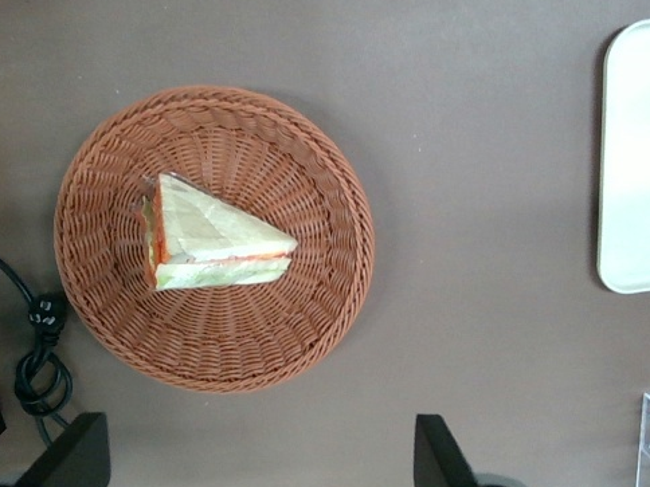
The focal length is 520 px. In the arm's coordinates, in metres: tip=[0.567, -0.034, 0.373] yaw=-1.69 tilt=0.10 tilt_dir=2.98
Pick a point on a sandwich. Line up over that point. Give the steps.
Sandwich: pixel (203, 242)
Going straight down, the gripper lands at: (290, 213)
Offset right in the image: about -0.069 m
Offset up in the image: about -0.006 m
Image right, in the arm's axes = (cos(yaw), sin(yaw)) = (cos(-1.69), sin(-1.69)) = (-0.119, -0.993)
Image up, in the arm's axes = (-sin(yaw), cos(yaw)) = (0.993, -0.119)
Move = offset right * image right + offset up * image up = -0.069 * (-0.119, -0.993) + (-0.006) * (0.993, -0.119) = (0.002, 0.069) m
Goal = tip + move = (0.567, -0.034) + (0.002, 0.069) = (0.569, 0.035) m
Distance to move = sqrt(0.002^2 + 0.069^2) = 0.069 m
Already lined up (within 0.02 m)? 0.069 >= 0.02, so no
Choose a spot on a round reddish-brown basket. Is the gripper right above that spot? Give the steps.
Round reddish-brown basket: pixel (230, 338)
Going straight down, the gripper lands at: (290, 213)
Offset right in the image: about -0.067 m
Offset up in the image: about -0.134 m
Image right, in the arm's axes = (cos(yaw), sin(yaw)) = (cos(-1.69), sin(-1.69)) = (-0.119, -0.993)
Image up, in the arm's axes = (-sin(yaw), cos(yaw)) = (0.993, -0.119)
Move = offset right * image right + offset up * image up = -0.067 * (-0.119, -0.993) + (-0.134) * (0.993, -0.119) = (-0.125, 0.082) m
Goal = tip + move = (0.567, -0.034) + (-0.125, 0.082) = (0.442, 0.048) m
Distance to move = sqrt((-0.125)^2 + 0.082^2) = 0.149 m
Lined up (within 0.02 m)? 0.149 >= 0.02, so no
